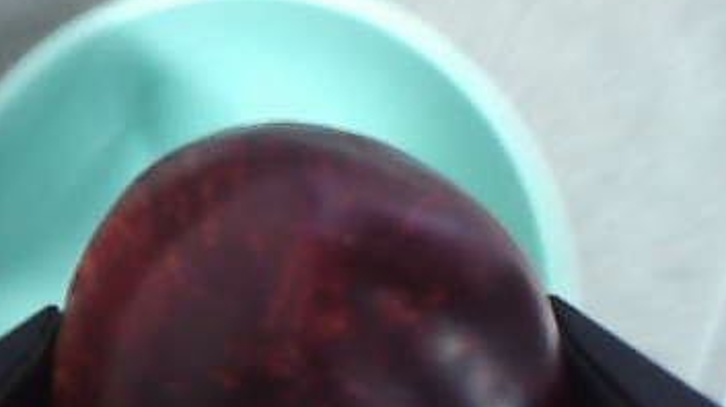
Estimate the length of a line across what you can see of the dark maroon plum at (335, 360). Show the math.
True size ~ 5.6 cm
Edges: (56, 360), (560, 360)
Size in the image = 560 - 56 = 504 px
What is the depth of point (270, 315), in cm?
9.5
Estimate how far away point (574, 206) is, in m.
0.256
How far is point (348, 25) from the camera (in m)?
0.198
